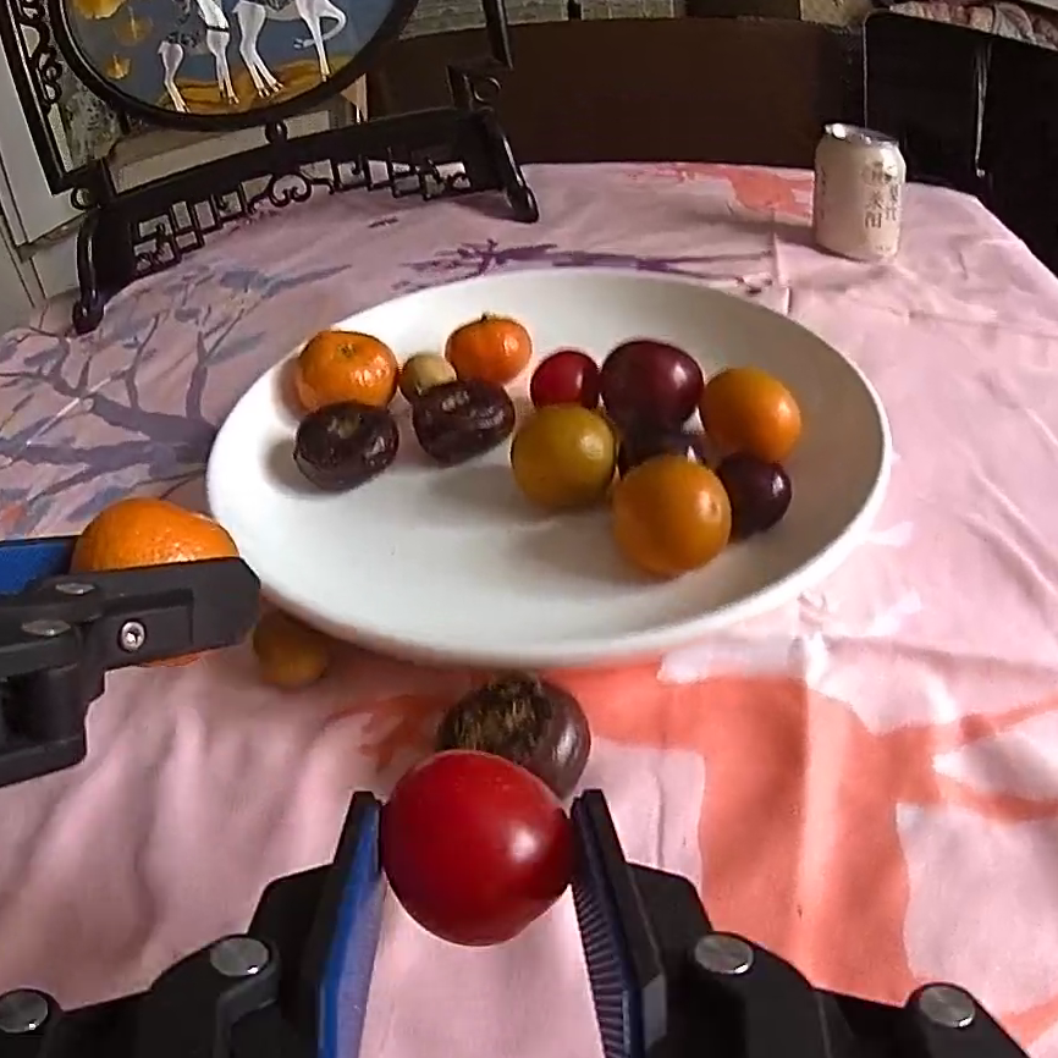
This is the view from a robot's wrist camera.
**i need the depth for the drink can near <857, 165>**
0.381 meters

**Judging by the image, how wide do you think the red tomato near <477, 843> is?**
0.029 meters

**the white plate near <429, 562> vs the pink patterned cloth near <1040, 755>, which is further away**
the white plate

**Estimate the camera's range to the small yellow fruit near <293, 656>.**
0.222 meters

